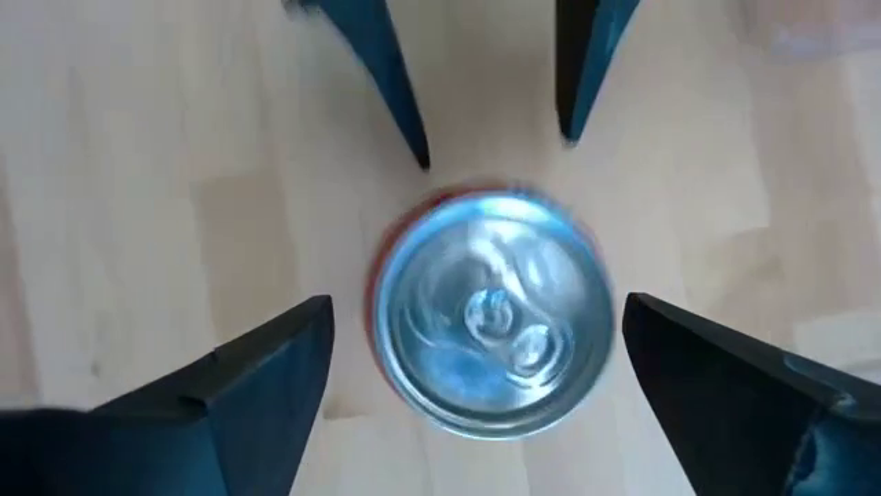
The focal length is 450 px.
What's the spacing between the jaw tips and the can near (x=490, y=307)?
About 9 millimeters.
